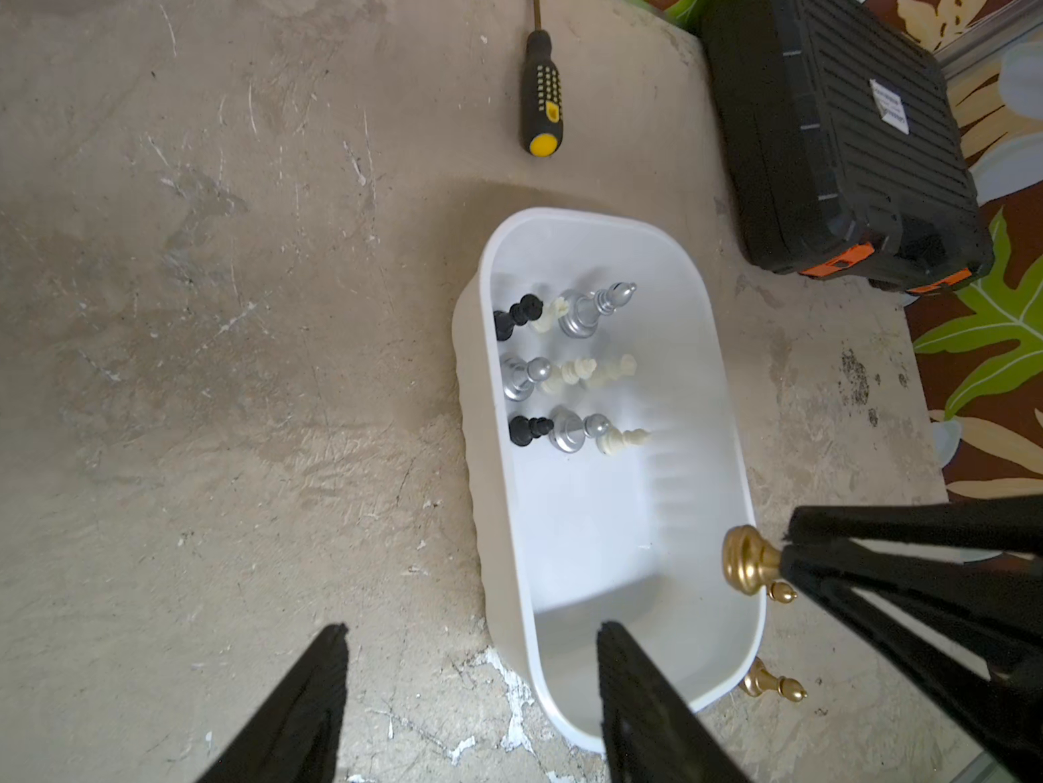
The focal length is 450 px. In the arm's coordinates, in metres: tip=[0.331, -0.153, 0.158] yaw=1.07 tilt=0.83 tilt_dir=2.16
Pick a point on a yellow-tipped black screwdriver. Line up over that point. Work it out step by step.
Yellow-tipped black screwdriver: pixel (538, 90)
Where the gripper would land: (345, 573)
Error right in the picture ~ 0.105 m
Error up in the picture ~ 0.289 m
Picture right, in the arm's axes = (cos(yaw), sin(yaw)) = (cos(1.07), sin(1.07)) = (0.480, 0.877)
Picture up, in the arm's axes = (-sin(yaw), cos(yaw)) = (-0.877, 0.480)
Move = error right * picture right + error up * picture up = 0.105 * (0.480, 0.877) + 0.289 * (-0.877, 0.480) = (-0.203, 0.231) m
Goal = tip + move = (0.331, -0.153) + (-0.203, 0.231) = (0.128, 0.078) m
Length of the move = sqrt((-0.203)**2 + 0.231**2) = 0.308 m
Lined up before moving (within 0.02 m)? 0.308 >= 0.02, so no
